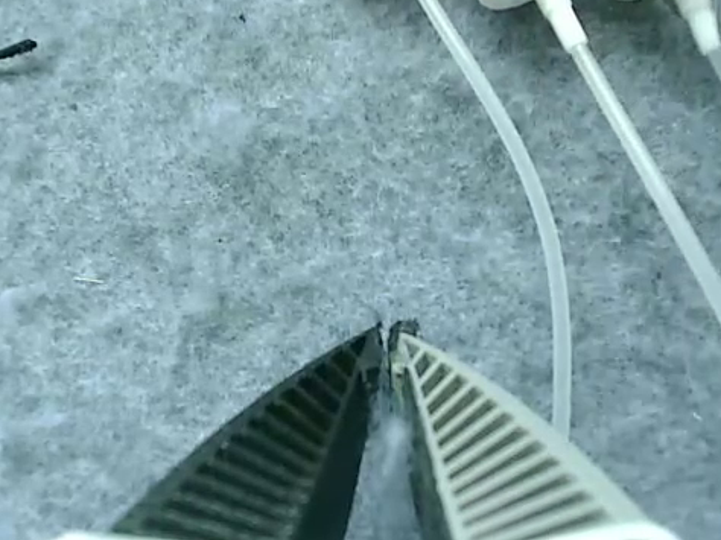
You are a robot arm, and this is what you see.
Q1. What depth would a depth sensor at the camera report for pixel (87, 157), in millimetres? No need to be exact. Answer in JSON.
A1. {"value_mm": 155}

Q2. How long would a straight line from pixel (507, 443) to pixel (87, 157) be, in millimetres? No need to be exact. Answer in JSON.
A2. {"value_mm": 111}

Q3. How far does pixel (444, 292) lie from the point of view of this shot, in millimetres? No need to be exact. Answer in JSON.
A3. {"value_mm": 136}

